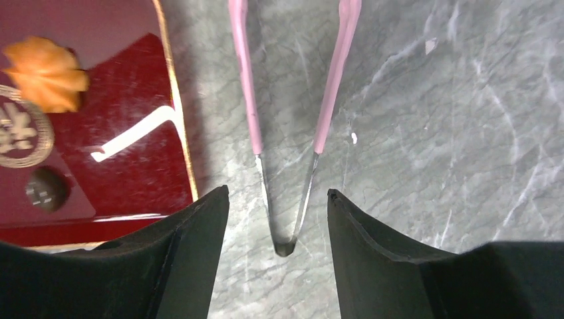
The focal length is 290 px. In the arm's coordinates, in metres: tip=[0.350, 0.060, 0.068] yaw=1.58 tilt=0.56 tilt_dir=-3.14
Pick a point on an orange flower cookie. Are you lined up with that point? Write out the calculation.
Orange flower cookie: pixel (48, 76)
Where the gripper would land: (279, 160)
Offset right in the image ≈ -0.133 m
Offset up in the image ≈ 0.058 m
Image right, in the arm's axes = (cos(yaw), sin(yaw)) = (cos(1.58), sin(1.58)) = (-0.009, 1.000)
Image up, in the arm's axes = (-sin(yaw), cos(yaw)) = (-1.000, -0.009)
Move = offset right × image right + offset up × image up = -0.133 × (-0.009, 1.000) + 0.058 × (-1.000, -0.009) = (-0.057, -0.134) m
New position = tip + move = (0.350, 0.060) + (-0.057, -0.134) = (0.293, -0.074) m
Distance to move = √((-0.057)² + (-0.134)²) = 0.146 m
Lined up (within 0.02 m)? 0.146 ≥ 0.02, so no
